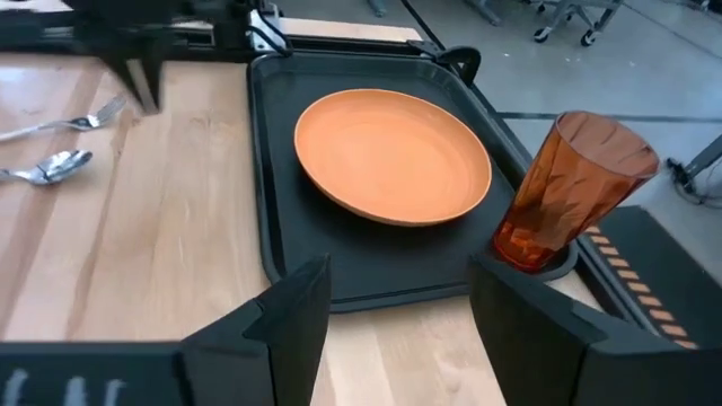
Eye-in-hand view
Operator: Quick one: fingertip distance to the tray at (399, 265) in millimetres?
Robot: 264 millimetres
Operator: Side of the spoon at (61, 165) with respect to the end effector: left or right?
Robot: left
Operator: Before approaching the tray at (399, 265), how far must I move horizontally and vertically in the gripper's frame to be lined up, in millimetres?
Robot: right by 27 millimetres, down by 130 millimetres
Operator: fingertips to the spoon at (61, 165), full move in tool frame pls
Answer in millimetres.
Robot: left by 306 millimetres, down by 32 millimetres, forward by 249 millimetres
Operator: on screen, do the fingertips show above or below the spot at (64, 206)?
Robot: below
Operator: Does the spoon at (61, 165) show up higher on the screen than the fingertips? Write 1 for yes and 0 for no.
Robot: 1
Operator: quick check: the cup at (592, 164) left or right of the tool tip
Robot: right
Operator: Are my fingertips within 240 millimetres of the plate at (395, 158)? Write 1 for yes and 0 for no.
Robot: 0
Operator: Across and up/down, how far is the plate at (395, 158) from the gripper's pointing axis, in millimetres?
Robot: right by 32 millimetres, down by 54 millimetres
